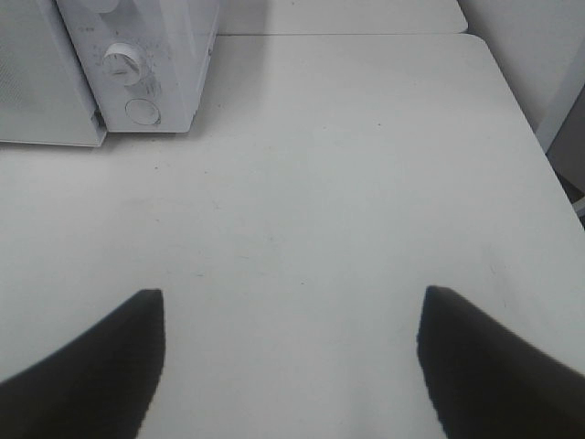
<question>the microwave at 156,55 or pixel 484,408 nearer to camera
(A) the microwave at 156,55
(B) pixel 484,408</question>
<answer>B</answer>
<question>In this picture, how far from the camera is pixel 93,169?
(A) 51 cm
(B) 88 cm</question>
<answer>A</answer>
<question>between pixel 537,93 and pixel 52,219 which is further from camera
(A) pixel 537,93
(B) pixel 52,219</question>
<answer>A</answer>
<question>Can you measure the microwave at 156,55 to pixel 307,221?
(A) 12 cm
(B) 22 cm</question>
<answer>B</answer>
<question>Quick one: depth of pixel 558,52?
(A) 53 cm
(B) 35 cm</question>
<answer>A</answer>
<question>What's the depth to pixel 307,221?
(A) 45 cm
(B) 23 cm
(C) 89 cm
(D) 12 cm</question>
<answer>A</answer>
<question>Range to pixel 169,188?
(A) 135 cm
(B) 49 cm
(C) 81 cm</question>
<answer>B</answer>
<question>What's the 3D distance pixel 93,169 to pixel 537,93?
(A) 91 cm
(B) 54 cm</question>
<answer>B</answer>
